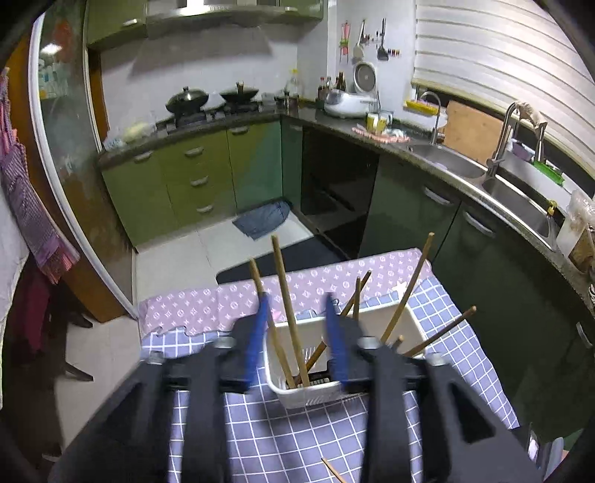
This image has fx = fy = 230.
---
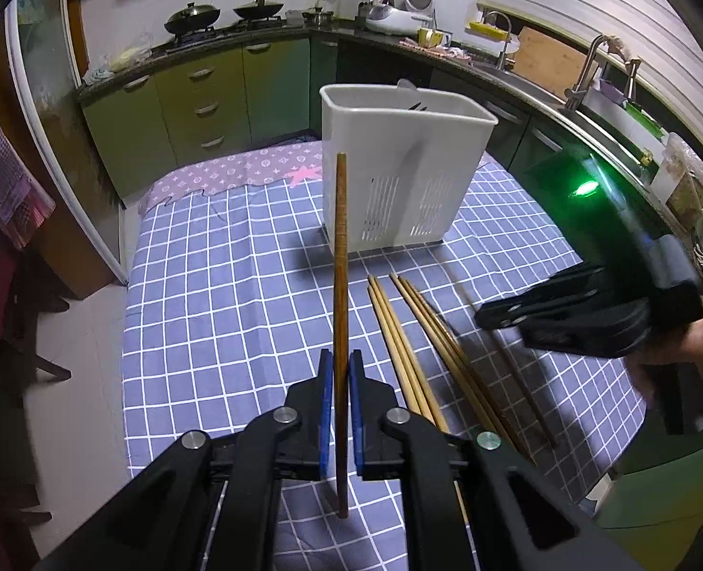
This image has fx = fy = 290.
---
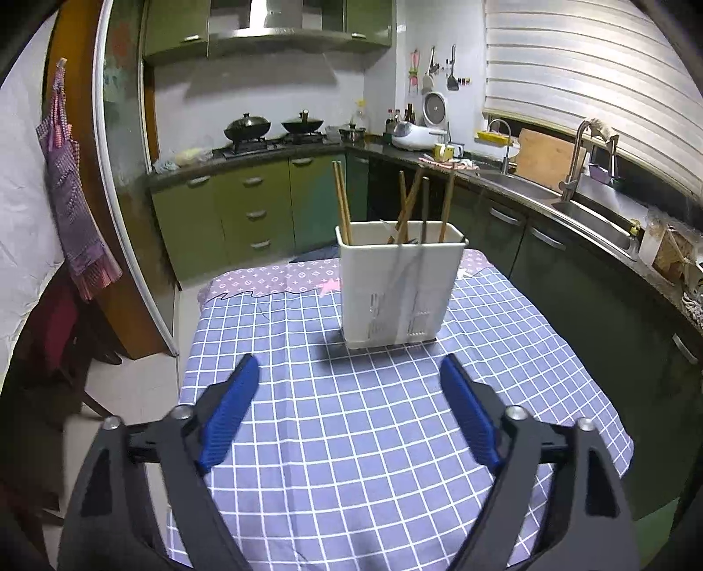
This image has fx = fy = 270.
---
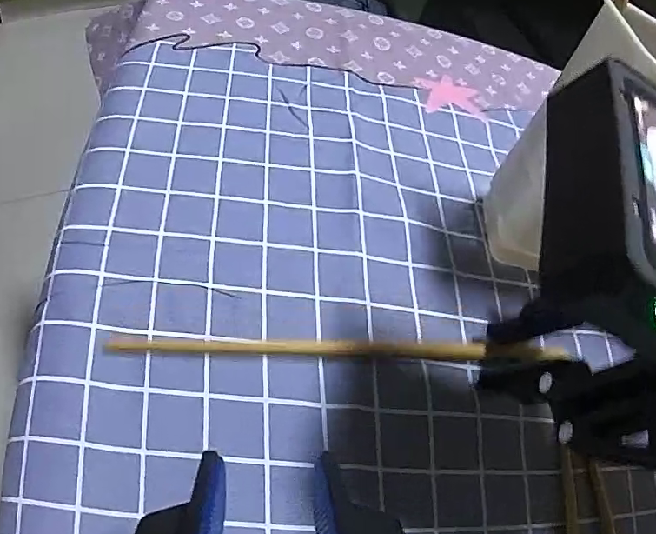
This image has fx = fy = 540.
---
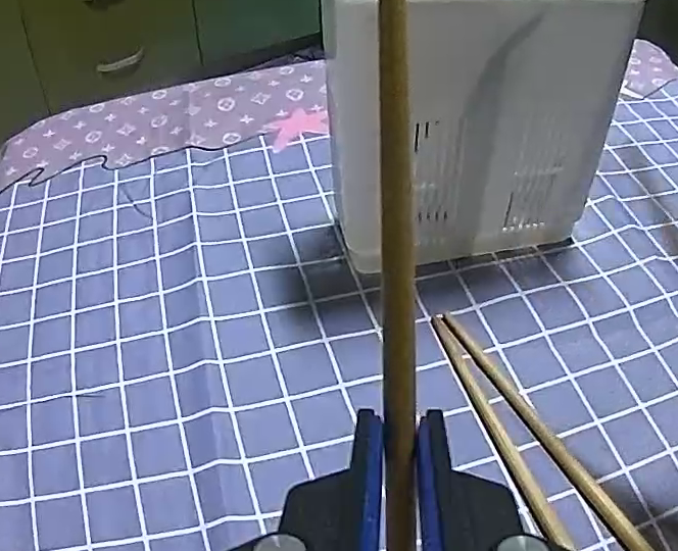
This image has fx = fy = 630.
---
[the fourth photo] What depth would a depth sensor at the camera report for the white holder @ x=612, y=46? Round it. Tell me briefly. Estimated at 20 centimeters.
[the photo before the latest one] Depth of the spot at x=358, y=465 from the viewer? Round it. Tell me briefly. 22 centimeters, roughly.
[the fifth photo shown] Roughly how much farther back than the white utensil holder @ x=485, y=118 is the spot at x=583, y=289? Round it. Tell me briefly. Close to 5 centimeters.
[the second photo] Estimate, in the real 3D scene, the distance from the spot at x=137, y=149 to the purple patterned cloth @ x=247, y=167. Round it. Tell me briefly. approx 136 centimeters
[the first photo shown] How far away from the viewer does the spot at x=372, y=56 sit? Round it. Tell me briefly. 113 centimeters or so.
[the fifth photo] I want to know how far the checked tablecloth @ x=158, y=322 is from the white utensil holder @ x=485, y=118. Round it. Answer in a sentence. That's roughly 19 centimeters.
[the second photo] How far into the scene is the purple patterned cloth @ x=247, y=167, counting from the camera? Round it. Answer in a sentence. I'd say 38 centimeters.
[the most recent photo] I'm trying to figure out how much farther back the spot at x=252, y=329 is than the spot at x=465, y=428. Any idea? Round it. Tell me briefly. Estimated 4 centimeters.
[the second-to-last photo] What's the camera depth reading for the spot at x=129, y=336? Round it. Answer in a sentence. That's 23 centimeters.
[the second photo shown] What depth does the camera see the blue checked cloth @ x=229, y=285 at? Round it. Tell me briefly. 27 centimeters or so.
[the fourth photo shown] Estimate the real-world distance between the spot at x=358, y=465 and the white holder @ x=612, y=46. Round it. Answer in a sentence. I'd say 22 centimeters.
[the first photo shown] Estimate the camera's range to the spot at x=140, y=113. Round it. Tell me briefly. 128 centimeters from the camera.
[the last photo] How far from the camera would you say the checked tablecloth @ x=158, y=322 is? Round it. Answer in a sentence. The depth is 32 centimeters.
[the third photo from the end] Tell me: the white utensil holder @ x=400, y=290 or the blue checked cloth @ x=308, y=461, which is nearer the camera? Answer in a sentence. The blue checked cloth is the nearer one.
